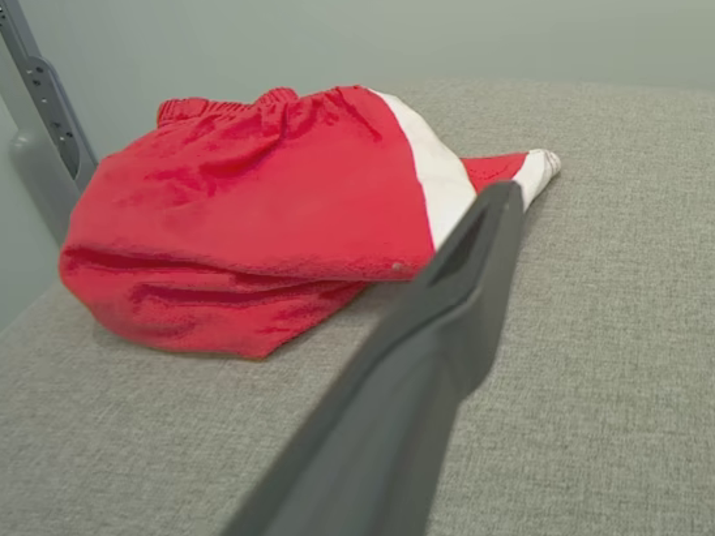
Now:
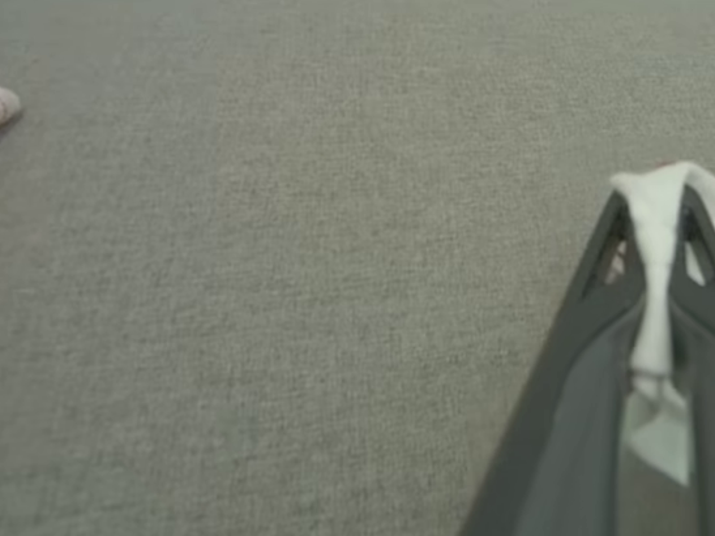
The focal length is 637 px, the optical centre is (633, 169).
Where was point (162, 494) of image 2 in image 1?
[700, 430]
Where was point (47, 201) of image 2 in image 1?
[590, 231]
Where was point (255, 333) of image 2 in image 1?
out of view
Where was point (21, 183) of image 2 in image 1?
[571, 217]
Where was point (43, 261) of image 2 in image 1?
[597, 268]
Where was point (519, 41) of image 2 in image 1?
out of view
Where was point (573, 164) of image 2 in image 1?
out of view
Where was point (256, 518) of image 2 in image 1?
out of view
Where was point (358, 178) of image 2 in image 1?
out of view
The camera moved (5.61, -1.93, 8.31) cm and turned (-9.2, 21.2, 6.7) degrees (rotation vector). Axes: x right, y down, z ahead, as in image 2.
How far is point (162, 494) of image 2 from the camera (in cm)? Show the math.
In image 1: (700, 430)
Lens distortion: too large to triangulate
Estimated depth ~ 14.0 cm
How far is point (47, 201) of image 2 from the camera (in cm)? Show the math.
In image 1: (590, 231)
Lens distortion: too large to triangulate
Estimated depth ~ 19.4 cm
